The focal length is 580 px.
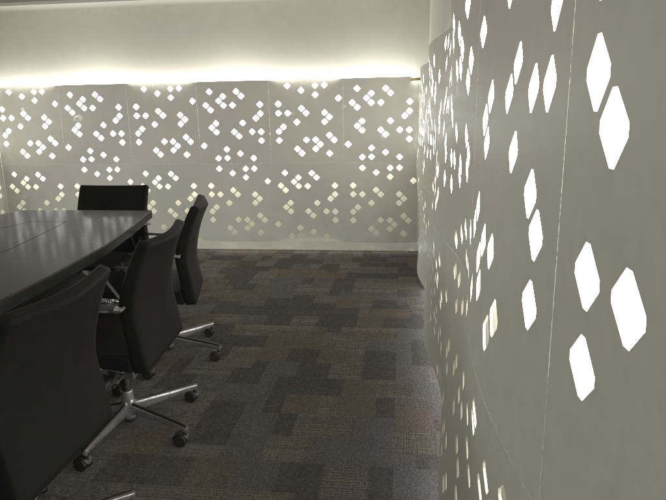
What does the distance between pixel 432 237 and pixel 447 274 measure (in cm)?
97

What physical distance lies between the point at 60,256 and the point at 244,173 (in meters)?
2.81

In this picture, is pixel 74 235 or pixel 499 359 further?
pixel 74 235

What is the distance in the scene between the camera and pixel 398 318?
3.28 m

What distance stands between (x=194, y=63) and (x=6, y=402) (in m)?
4.02

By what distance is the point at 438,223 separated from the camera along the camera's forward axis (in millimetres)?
1828

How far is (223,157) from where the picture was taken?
477 cm

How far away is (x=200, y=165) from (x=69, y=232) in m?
2.39

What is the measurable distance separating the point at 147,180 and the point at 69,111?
852mm

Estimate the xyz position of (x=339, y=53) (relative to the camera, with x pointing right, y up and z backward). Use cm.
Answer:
(5, 157, -460)

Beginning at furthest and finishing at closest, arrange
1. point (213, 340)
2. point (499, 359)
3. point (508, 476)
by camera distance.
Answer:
point (213, 340) > point (499, 359) > point (508, 476)

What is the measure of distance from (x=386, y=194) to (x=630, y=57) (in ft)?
14.3

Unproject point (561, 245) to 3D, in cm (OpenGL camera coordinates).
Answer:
(19, 0, -48)

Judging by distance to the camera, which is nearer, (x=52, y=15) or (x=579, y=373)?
(x=579, y=373)

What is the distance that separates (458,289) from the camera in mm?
1502

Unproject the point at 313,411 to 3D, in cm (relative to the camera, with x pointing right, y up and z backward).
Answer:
(-8, -63, -227)

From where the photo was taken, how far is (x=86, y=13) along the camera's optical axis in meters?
4.76

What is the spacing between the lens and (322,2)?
453cm

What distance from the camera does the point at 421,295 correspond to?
3.68 meters

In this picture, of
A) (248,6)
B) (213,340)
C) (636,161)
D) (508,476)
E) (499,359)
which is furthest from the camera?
(248,6)

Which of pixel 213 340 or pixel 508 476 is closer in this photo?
pixel 508 476

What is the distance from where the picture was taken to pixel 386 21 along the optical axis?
4.50m

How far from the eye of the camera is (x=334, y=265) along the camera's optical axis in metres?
4.47
